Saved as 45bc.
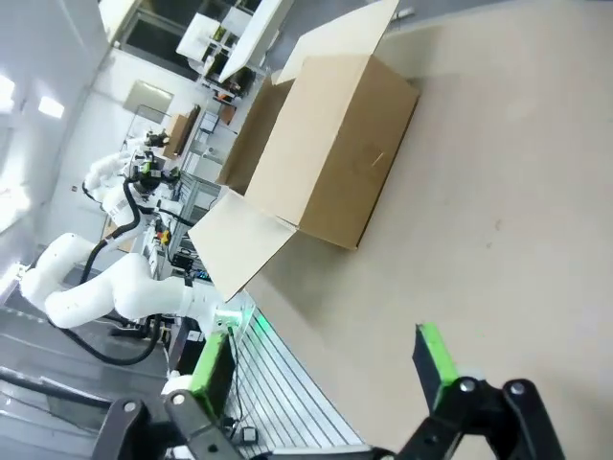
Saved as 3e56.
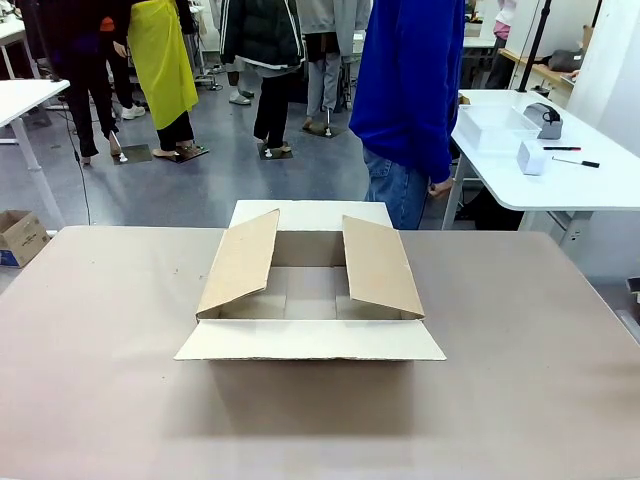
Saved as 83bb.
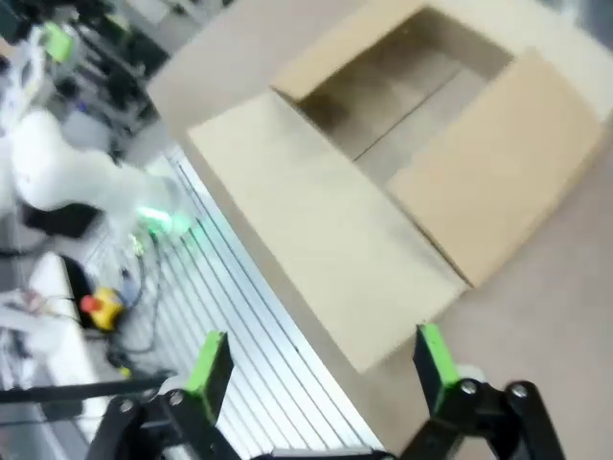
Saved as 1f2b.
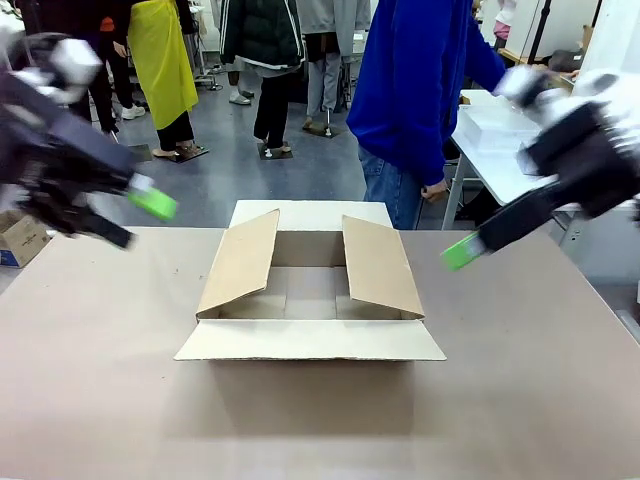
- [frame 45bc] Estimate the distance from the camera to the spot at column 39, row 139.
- about 3632 millimetres
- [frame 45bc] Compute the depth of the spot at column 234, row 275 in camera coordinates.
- about 454 millimetres
